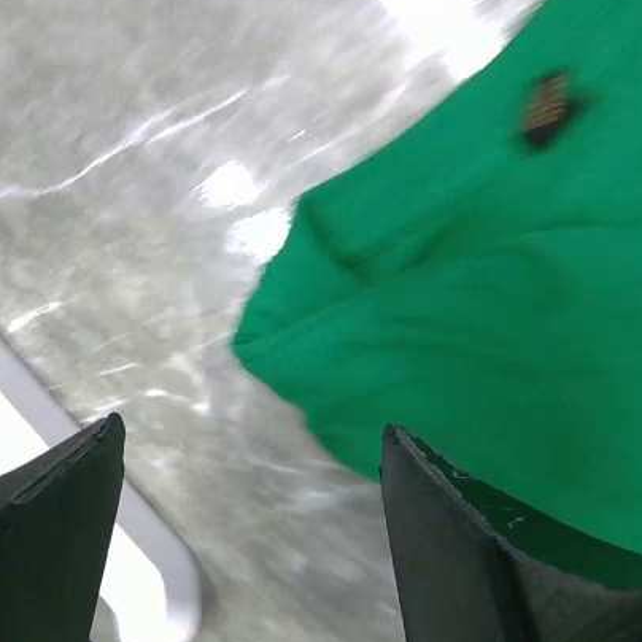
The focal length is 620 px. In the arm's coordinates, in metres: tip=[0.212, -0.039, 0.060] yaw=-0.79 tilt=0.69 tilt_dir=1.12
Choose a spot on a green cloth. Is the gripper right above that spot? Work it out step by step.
Green cloth: at (561, 310)
Where the gripper would land: (301, 381)
Offset right in the picture ≈ 0.073 m
Offset up in the picture ≈ 0.027 m
Picture right, in the arm's axes = (cos(yaw), sin(yaw)) = (cos(-0.79), sin(-0.79)) = (0.704, -0.710)
Picture up, in the arm's axes = (-sin(yaw), cos(yaw)) = (0.710, 0.704)
Move = offset right × picture right + offset up × picture up = 0.073 × (0.704, -0.710) + 0.027 × (0.710, 0.704) = (0.071, -0.033) m
Target = tip + move = (0.212, -0.039) + (0.071, -0.033) = (0.283, -0.072) m
Distance to move = √(0.071² + (-0.033)²) = 0.078 m
Lined up (within 0.02 m)? 0.078 ≥ 0.02, so no
